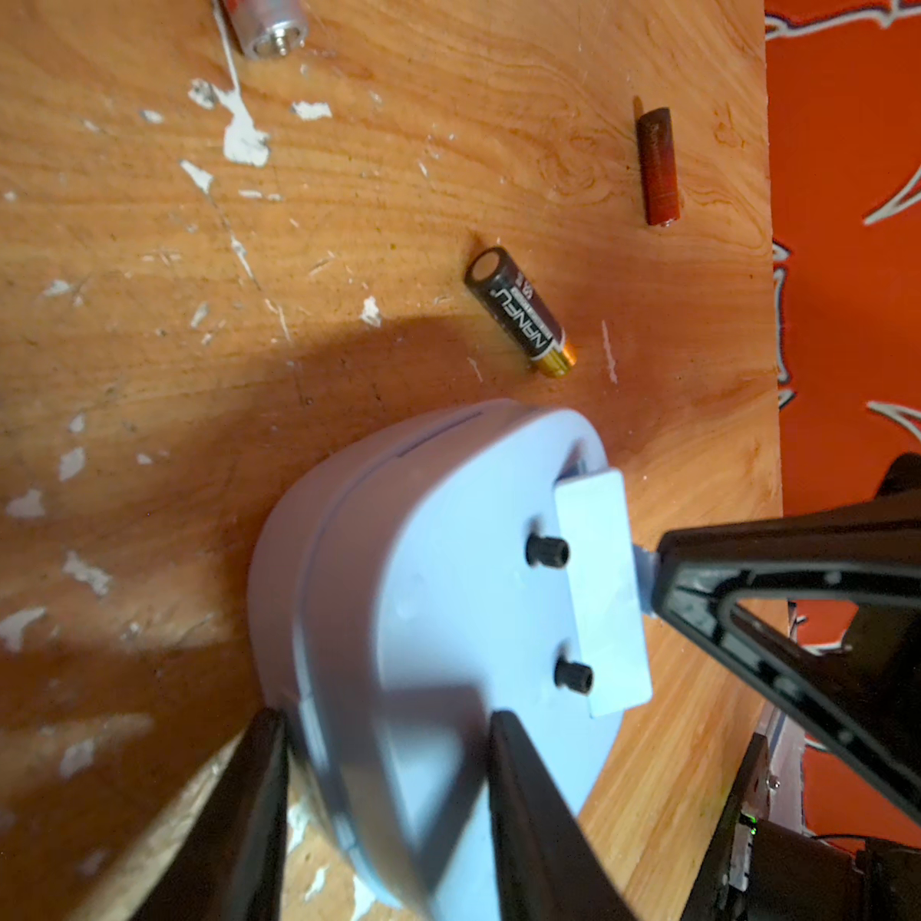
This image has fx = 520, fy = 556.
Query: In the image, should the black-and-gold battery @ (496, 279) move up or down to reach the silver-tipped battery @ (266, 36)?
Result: Up
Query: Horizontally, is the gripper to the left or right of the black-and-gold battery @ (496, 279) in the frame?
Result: Left
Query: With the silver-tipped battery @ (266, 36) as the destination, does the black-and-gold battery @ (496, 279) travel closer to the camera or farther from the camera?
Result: Closer
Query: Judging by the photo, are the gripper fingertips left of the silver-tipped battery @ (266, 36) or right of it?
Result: Right
